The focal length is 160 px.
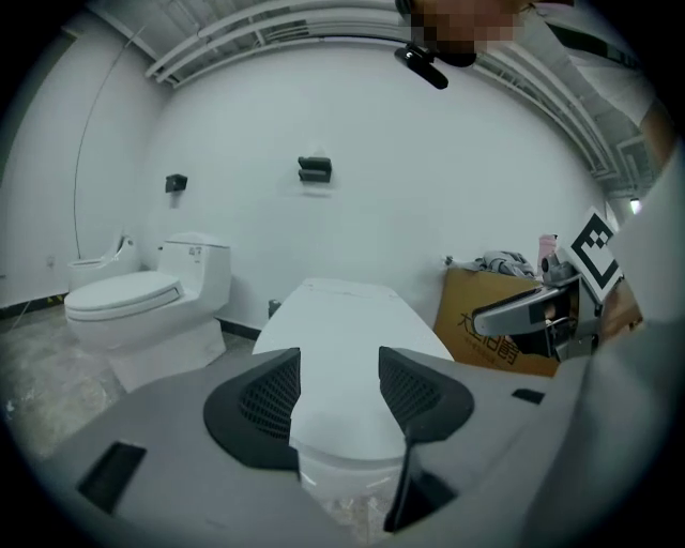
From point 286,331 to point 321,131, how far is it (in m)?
1.07

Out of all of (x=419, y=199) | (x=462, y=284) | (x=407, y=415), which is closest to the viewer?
(x=407, y=415)

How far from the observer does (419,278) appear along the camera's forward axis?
854mm

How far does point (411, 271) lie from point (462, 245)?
0.36m

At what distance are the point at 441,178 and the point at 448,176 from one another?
0.191 ft

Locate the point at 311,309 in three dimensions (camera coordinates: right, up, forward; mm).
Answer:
(-79, -103, 411)

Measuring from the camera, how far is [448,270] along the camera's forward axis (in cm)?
81.0

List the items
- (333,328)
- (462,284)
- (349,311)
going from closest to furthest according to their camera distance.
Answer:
(333,328) < (349,311) < (462,284)

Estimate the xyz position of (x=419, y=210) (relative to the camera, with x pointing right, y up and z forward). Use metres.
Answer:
(0.423, 0.332, 0.810)

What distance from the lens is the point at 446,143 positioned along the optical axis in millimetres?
746

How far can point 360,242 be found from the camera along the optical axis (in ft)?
2.79

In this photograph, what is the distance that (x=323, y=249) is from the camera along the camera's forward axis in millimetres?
863

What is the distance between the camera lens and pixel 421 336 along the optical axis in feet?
1.07

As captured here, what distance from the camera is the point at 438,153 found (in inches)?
29.90

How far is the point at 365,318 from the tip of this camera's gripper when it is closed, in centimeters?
30.1

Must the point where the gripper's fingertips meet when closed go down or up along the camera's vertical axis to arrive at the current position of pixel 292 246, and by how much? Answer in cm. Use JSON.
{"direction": "up", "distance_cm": 18.6}

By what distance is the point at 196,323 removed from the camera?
1.898 feet

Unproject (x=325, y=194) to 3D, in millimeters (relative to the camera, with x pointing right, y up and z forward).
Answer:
(-88, 417, 829)

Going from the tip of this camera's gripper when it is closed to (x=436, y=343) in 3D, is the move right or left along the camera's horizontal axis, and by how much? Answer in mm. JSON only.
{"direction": "right", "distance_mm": 194}

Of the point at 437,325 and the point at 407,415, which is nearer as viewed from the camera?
the point at 407,415

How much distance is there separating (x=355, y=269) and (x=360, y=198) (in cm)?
38.4

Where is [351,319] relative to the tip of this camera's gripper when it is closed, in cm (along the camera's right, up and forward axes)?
(1.5, -6.7, 27.4)

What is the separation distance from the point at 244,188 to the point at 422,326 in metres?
1.14

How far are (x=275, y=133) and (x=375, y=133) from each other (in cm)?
61.9

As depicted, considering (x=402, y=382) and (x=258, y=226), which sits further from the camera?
(x=258, y=226)

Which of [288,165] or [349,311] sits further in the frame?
[288,165]

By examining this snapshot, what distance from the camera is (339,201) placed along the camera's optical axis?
0.83m
